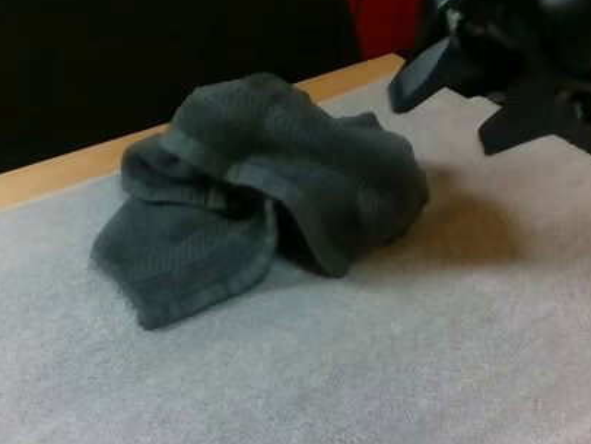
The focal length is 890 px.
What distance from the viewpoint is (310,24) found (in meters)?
1.208

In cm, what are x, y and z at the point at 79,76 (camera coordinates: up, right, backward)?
(16.6, -24.7, -103.7)

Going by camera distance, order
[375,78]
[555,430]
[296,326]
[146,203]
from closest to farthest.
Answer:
[555,430], [296,326], [146,203], [375,78]

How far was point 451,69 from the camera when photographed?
513mm

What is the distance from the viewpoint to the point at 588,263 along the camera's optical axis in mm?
707

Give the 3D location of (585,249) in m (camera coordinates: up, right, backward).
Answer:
(-0.022, 0.235, -0.723)

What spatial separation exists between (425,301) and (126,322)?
22.2cm

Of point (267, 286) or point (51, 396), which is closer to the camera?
point (51, 396)

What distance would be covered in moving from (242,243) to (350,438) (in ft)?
0.652

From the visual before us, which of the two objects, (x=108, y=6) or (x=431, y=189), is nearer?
(x=431, y=189)

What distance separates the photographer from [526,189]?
797 mm

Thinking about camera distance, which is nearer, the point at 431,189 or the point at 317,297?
the point at 317,297

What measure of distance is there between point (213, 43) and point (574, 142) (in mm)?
472

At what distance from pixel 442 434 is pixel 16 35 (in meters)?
0.668

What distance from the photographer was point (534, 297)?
670 millimetres

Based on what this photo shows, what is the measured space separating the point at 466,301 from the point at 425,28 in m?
0.225

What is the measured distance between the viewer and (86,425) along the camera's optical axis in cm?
55.7

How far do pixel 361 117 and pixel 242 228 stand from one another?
0.553 ft

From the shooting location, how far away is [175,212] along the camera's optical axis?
0.718m

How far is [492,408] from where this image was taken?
57.4 centimetres

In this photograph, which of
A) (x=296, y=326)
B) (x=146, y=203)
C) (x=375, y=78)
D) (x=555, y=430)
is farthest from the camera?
(x=375, y=78)

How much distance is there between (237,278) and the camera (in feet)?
2.204

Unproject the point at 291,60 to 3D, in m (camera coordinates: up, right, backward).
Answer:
(0.215, -0.006, -1.212)
